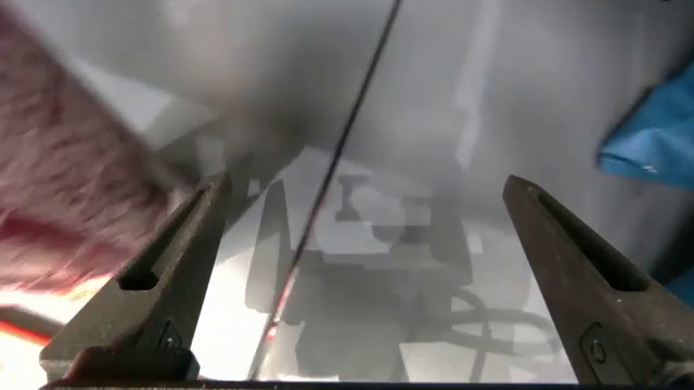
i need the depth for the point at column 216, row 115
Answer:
22.3 centimeters
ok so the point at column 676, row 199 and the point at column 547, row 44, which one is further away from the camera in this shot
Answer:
the point at column 547, row 44
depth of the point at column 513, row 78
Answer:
23.8 centimeters
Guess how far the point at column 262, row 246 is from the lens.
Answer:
19.9 centimeters
